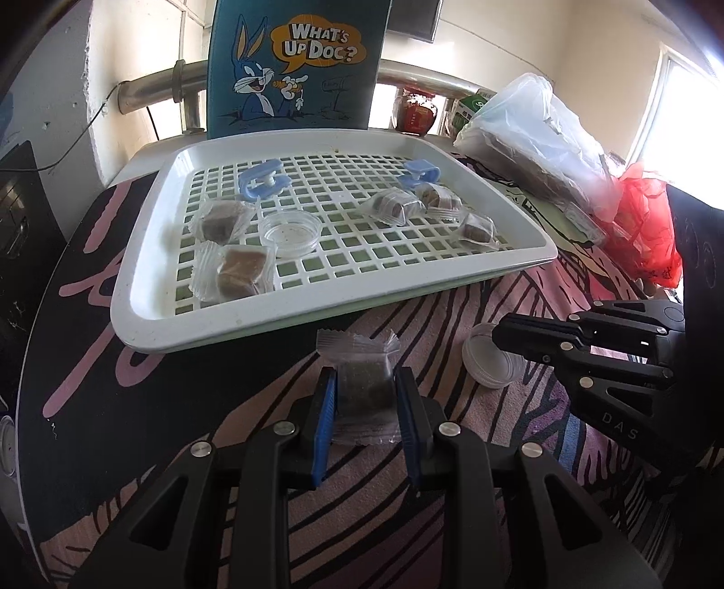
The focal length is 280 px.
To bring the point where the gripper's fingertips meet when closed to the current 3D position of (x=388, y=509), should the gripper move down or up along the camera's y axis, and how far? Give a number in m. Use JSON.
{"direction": "down", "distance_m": 0.053}

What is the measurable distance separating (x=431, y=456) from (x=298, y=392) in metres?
0.07

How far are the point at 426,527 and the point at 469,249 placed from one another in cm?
18.5

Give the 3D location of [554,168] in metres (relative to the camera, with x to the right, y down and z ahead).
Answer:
(0.322, -0.229, 0.347)

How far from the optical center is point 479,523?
0.04m

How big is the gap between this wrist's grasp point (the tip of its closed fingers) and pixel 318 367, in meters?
0.02

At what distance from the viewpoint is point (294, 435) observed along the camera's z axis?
76mm

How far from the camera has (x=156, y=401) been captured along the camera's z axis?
0.10m

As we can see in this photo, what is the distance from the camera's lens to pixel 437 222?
8.77 inches

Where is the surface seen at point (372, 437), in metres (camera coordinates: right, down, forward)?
(0.004, 0.060, 0.115)

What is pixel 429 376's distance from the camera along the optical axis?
0.466 ft

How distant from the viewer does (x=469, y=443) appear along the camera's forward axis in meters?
0.07

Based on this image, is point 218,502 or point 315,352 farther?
point 315,352

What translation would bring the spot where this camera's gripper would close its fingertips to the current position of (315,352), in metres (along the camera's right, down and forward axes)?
(-0.025, -0.010, 0.010)

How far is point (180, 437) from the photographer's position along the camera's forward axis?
9.6 centimetres

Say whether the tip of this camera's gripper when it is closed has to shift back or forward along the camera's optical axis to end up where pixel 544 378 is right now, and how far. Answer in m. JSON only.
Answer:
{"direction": "forward", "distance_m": 0.020}

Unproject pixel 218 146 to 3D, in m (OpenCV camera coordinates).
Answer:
(-0.156, -0.169, 0.234)

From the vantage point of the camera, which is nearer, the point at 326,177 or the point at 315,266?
the point at 315,266

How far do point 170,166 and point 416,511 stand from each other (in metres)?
0.30

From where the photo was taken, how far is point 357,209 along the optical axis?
0.21 m

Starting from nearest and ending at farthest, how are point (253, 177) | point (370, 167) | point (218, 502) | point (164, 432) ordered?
point (218, 502)
point (164, 432)
point (253, 177)
point (370, 167)

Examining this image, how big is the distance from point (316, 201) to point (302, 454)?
19.3cm

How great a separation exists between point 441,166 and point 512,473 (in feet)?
1.06

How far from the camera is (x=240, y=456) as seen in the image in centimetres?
6.9

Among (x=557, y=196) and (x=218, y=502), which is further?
(x=557, y=196)

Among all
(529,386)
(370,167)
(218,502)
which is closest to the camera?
(218,502)

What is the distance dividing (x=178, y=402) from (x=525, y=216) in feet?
0.98
